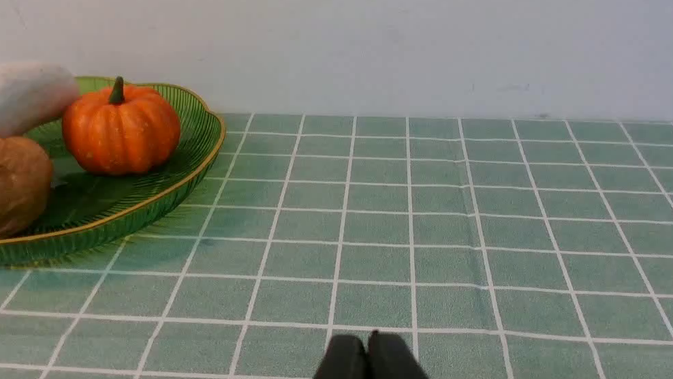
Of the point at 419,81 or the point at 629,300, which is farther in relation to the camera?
the point at 419,81

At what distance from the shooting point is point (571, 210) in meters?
0.44

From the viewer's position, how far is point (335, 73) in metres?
0.58

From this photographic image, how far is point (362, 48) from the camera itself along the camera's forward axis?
22.07 inches

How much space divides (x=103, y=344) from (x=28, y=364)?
37 mm

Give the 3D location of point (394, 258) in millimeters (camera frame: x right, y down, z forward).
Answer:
(38, 44, 398)

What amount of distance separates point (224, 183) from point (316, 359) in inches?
8.08

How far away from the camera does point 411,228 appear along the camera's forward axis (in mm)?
426

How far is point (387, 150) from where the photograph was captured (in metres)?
0.53

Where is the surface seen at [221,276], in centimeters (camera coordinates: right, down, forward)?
(-7.2, 5.4, 38.6)

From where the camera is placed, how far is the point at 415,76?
57.1cm

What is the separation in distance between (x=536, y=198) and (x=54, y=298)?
33.5 cm

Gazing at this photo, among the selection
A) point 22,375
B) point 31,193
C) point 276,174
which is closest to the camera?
point 22,375

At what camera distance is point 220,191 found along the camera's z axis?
0.48 m

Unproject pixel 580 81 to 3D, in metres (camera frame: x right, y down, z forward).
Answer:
(0.219, -0.097, 0.560)

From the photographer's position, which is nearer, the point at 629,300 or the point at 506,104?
the point at 629,300

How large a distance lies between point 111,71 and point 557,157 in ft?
1.36

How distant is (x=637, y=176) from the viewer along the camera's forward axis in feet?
1.59

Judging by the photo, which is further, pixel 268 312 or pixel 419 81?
pixel 419 81

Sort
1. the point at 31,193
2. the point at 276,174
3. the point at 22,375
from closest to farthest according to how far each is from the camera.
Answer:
the point at 22,375 < the point at 31,193 < the point at 276,174

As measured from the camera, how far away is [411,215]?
44.1cm

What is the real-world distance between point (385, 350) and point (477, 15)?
477 mm

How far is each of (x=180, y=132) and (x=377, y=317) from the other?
24.0 centimetres
